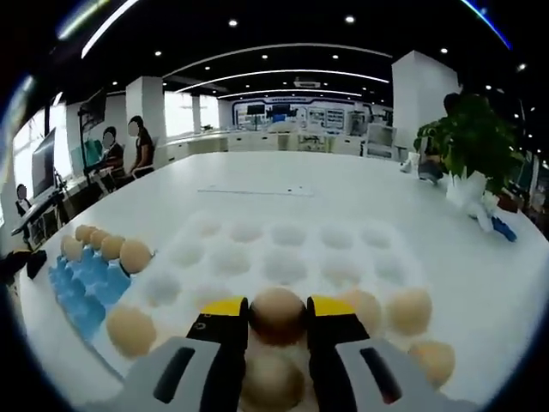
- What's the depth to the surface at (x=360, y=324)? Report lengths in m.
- 0.066 metres
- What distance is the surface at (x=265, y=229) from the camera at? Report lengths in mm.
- 219 millimetres
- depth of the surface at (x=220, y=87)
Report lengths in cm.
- 511.8 centimetres
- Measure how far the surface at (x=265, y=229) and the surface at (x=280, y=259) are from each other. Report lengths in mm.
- 56 millimetres
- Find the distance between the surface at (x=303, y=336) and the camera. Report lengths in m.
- 0.091 metres
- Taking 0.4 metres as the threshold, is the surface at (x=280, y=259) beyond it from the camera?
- No
